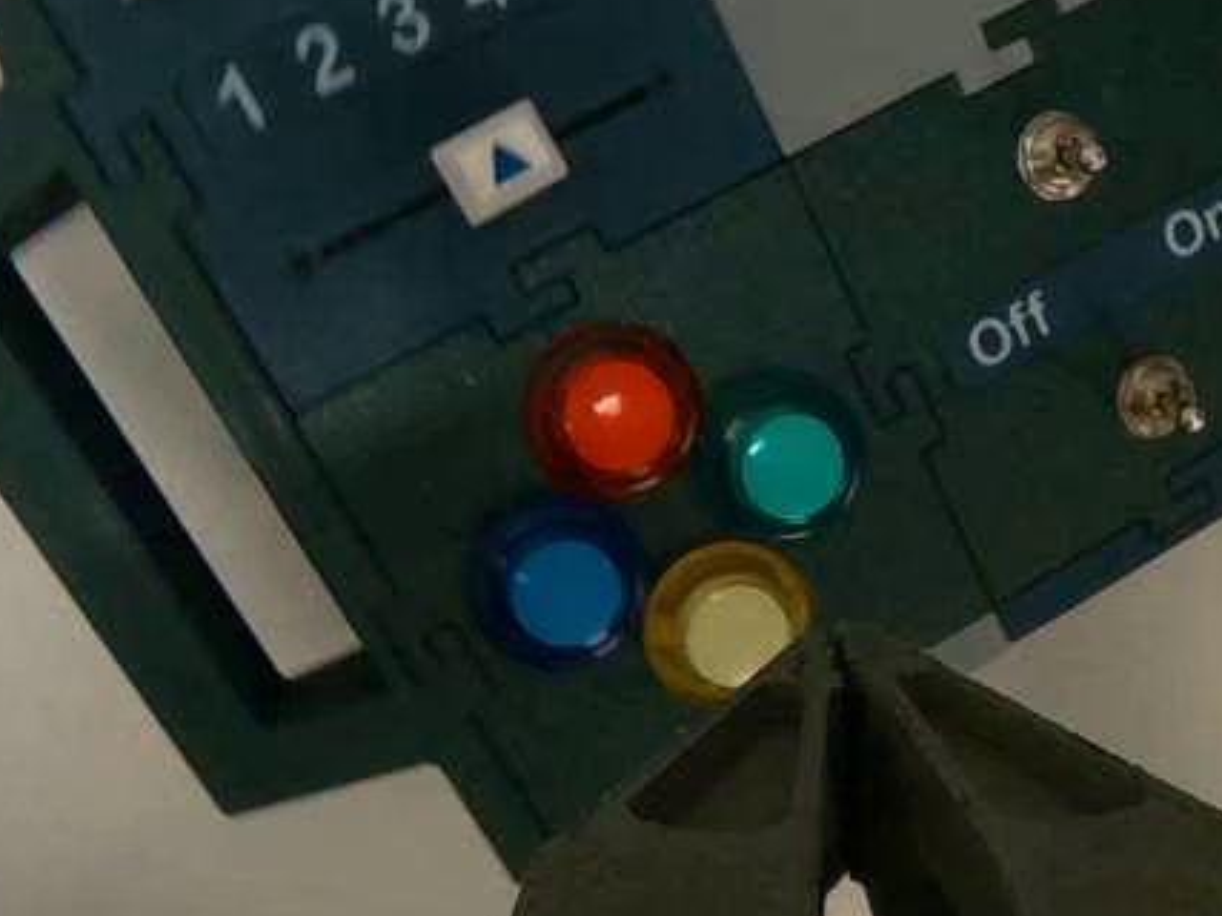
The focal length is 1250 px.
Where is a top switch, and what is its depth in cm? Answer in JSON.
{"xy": [1060, 153], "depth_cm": 23.8}
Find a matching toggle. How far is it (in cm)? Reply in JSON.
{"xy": [1163, 390], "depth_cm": 25.2}
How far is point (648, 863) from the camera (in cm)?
8.2
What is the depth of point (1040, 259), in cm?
24.4
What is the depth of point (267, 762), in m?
0.222
